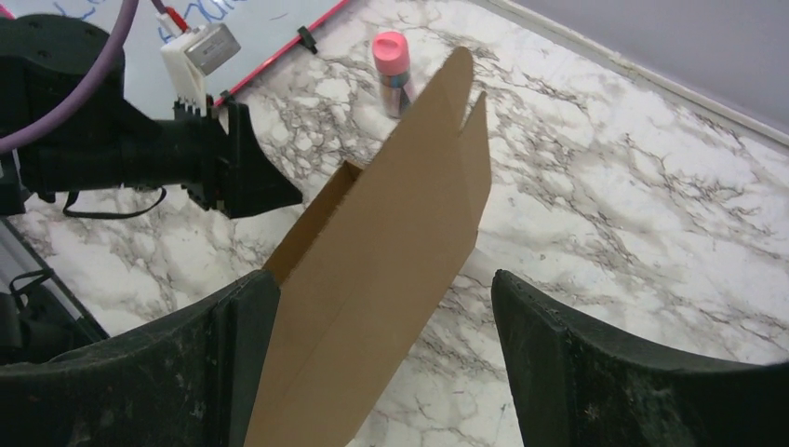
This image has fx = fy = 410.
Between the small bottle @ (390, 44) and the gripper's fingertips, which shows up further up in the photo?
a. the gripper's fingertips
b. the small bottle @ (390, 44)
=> b
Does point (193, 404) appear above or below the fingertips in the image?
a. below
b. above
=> a
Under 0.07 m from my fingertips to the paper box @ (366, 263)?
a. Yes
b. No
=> b
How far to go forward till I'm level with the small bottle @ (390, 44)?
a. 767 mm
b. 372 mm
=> b
